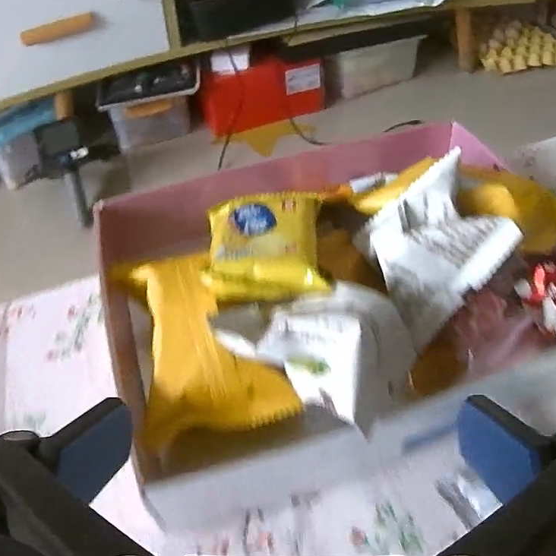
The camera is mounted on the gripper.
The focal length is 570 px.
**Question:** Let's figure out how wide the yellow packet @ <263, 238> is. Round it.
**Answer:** 0.05 m.

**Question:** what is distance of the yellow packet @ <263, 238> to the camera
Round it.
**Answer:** 0.27 m.

